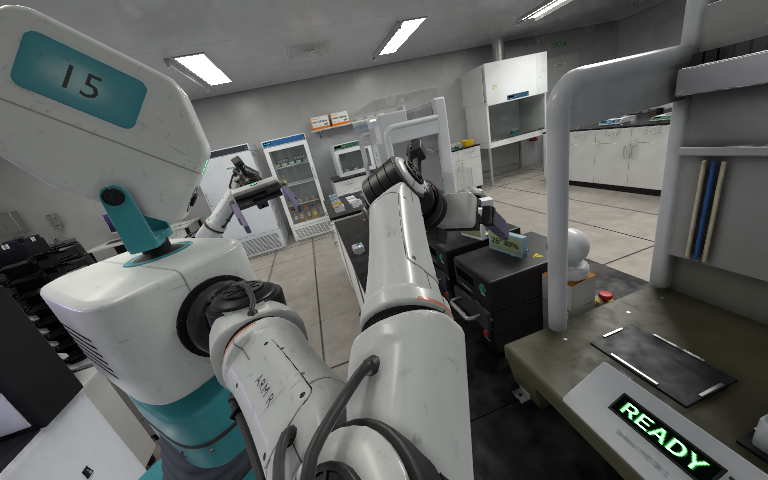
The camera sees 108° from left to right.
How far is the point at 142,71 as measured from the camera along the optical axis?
0.400 m

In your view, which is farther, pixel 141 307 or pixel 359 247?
pixel 359 247

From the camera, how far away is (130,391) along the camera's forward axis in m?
0.386

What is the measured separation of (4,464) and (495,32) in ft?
20.323

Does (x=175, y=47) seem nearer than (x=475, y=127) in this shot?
Yes

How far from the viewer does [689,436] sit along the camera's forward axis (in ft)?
1.094

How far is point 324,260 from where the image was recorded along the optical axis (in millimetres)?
3784

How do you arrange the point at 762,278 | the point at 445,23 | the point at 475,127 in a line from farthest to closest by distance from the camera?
1. the point at 475,127
2. the point at 445,23
3. the point at 762,278

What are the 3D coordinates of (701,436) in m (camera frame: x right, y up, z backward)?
(0.370, -0.229, -0.328)

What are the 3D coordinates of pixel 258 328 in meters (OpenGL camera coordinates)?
(-0.124, -0.087, -0.278)

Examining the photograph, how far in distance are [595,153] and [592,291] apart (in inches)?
169.16

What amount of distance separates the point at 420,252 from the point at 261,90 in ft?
17.675

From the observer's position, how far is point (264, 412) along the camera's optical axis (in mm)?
194

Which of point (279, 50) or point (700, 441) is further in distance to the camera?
point (279, 50)

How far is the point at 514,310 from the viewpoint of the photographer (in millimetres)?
646

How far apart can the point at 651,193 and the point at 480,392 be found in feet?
13.943

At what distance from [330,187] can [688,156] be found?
202.12 inches

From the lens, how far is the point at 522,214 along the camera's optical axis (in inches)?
148.45

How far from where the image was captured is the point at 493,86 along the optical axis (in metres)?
4.760

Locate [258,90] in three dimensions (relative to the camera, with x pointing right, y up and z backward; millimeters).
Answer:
(-2036, 2425, -4563)

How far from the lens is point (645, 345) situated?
487 millimetres

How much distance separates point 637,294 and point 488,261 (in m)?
0.311

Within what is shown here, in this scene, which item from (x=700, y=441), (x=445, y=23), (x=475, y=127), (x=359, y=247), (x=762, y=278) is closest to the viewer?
(x=700, y=441)
